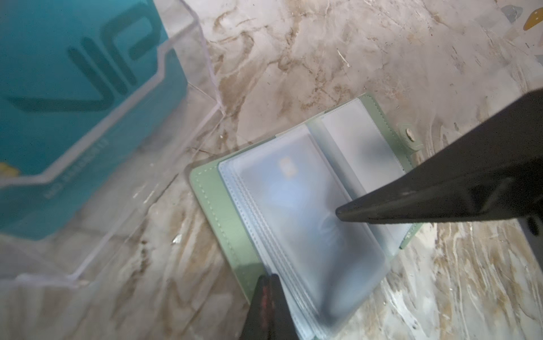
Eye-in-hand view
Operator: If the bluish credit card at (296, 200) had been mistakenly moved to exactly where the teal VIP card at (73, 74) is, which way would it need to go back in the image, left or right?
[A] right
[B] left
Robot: [A]
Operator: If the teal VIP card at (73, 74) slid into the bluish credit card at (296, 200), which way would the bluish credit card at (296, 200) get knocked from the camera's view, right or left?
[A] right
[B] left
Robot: [A]
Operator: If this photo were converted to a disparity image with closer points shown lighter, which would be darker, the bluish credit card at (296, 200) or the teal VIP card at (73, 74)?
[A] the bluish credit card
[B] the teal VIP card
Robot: [A]
